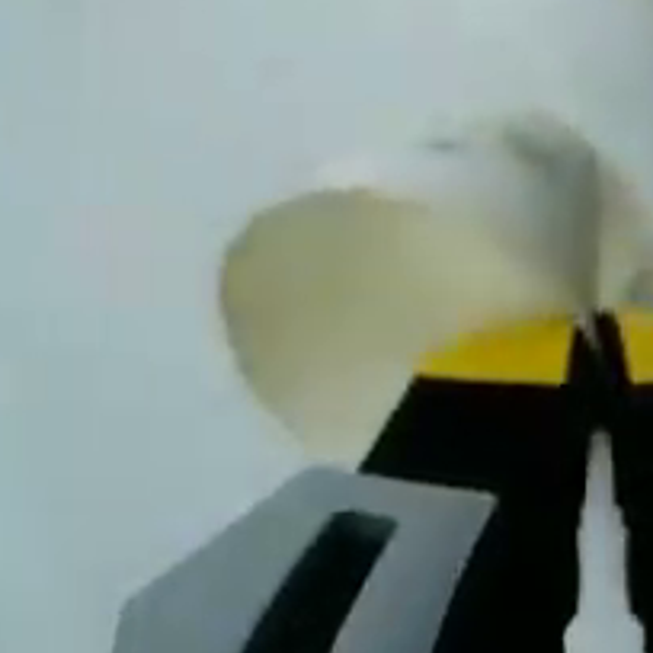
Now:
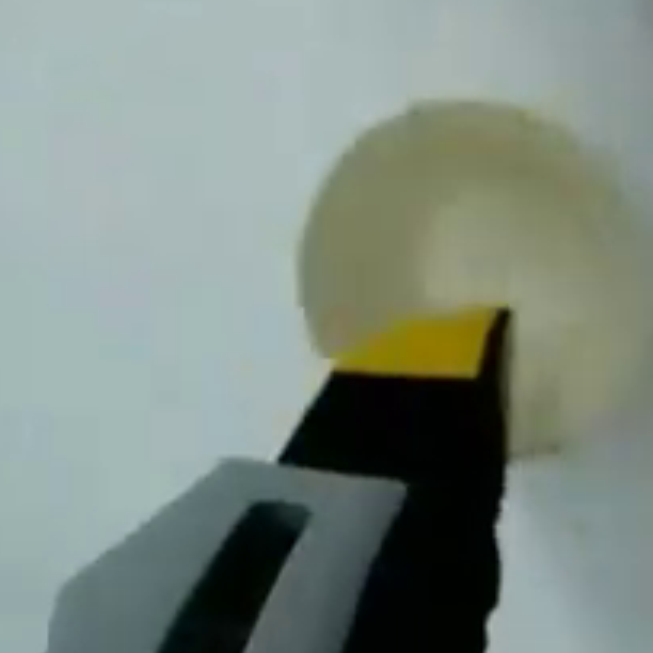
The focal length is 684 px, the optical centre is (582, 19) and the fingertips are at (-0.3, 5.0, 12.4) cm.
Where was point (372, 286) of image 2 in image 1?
[447, 310]
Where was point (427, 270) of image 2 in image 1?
[497, 296]
